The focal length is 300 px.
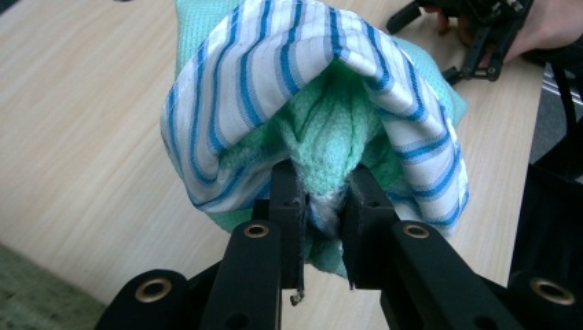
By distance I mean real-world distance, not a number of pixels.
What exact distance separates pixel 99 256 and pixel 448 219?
27.1 cm

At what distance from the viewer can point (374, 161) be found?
107 millimetres

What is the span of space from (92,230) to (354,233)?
263 mm

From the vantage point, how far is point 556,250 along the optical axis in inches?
14.13

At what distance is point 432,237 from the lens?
2.69 inches

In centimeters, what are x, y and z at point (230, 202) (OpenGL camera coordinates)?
(-2.2, -1.3, -10.6)

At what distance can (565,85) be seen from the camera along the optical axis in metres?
0.390

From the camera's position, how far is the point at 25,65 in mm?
316

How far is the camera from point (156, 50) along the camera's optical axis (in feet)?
1.107

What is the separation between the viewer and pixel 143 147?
291 mm

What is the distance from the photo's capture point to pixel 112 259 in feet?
0.826

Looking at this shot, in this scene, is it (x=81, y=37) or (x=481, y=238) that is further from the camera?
(x=81, y=37)

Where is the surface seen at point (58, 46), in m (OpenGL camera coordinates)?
(-0.260, 0.133, -0.329)

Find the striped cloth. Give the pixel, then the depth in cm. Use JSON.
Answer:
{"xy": [249, 62], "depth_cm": 7.7}

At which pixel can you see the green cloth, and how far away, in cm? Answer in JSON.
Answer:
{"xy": [330, 124], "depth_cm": 9.4}

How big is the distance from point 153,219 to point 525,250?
1.388 feet

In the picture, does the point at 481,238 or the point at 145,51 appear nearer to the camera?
the point at 481,238

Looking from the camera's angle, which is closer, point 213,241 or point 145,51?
point 213,241

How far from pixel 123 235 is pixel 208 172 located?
21.4cm
